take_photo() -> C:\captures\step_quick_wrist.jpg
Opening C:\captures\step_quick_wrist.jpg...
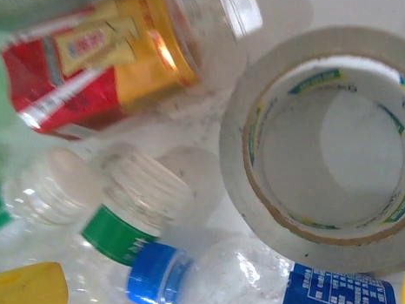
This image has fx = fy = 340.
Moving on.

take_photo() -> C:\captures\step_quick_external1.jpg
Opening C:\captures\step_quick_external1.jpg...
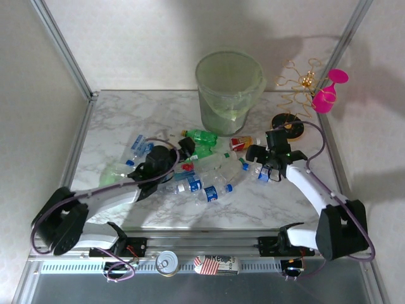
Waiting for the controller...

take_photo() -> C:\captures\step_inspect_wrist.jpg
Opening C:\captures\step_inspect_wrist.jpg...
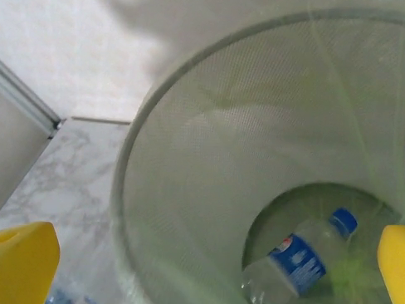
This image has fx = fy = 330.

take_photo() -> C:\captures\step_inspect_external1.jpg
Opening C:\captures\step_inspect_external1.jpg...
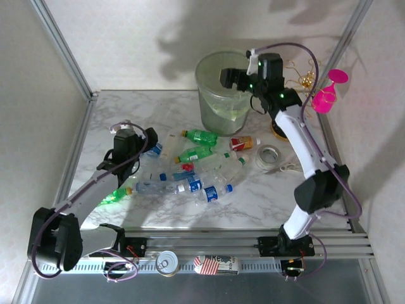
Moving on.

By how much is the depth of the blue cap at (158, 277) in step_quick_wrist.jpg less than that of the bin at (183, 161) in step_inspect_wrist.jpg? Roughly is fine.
14 centimetres
